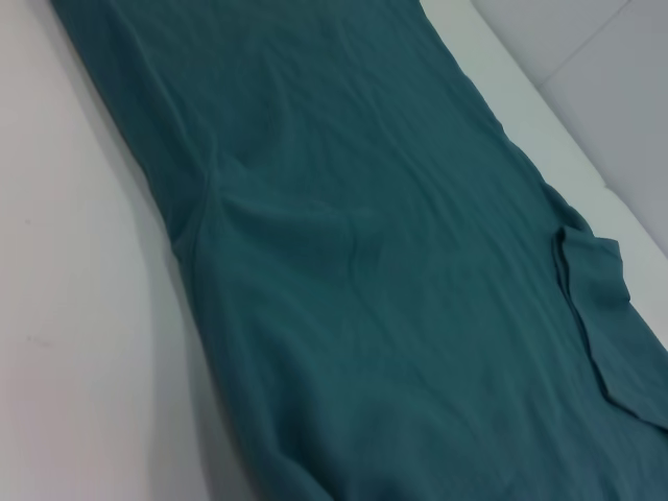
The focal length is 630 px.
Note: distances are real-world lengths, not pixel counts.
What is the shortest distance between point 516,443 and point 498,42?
2.746ft

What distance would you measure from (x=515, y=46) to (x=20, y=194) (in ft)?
3.093

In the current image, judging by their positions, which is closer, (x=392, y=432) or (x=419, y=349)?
(x=392, y=432)

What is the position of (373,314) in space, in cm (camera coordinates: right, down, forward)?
(2.3, 2.9, 31.0)

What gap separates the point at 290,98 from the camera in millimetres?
409

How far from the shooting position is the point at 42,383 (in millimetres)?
189

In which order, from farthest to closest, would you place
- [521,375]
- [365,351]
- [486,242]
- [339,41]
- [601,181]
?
[601,181] > [339,41] > [486,242] > [521,375] > [365,351]

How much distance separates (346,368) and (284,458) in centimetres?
6.2

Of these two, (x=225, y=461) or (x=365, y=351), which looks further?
(x=365, y=351)

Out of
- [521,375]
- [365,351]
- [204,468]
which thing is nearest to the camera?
[204,468]

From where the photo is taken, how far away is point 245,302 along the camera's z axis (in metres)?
0.243

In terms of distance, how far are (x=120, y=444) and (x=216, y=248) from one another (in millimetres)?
82

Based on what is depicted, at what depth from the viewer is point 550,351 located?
421 mm

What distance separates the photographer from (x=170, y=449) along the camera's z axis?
0.667 feet

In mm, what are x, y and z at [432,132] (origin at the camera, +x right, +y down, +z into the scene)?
(90, -105, 544)

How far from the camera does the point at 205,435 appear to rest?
21.4 cm

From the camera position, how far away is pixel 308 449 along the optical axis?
0.721 feet

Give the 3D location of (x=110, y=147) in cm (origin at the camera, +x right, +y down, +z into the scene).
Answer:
(-9.2, -4.6, 27.2)

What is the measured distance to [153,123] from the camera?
27.7 centimetres

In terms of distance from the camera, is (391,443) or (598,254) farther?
(598,254)

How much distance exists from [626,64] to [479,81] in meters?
0.266

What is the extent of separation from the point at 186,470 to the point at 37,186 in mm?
116

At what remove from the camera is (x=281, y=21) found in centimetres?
48.2
